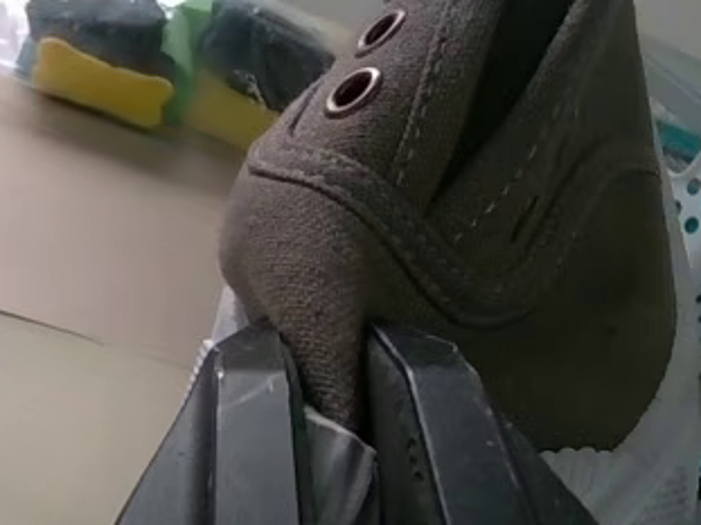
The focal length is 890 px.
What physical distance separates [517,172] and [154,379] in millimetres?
219

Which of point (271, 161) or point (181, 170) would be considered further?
point (181, 170)

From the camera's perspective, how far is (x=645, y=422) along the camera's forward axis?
13.8 cm

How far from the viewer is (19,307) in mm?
305

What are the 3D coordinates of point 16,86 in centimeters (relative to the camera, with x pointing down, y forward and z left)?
(-8.9, 43.9, 16.9)

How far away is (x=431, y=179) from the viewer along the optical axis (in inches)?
4.23

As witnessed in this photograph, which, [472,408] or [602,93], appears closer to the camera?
[472,408]

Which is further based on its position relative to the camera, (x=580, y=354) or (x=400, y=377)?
(x=580, y=354)

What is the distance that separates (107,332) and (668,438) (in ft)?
0.738

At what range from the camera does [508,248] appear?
0.117 m

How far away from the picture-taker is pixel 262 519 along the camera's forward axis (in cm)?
6.5

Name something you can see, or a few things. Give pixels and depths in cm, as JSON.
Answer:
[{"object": "shoe", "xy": [519, 194], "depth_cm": 11.8}]

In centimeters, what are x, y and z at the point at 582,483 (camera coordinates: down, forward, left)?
(3.2, 13.2, -3.3)

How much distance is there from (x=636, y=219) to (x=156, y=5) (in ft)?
1.132

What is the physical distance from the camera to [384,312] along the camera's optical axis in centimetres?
10.1

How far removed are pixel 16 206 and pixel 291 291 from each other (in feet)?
0.953

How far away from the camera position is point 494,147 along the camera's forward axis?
0.115m

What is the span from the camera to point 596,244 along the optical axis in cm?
13.1
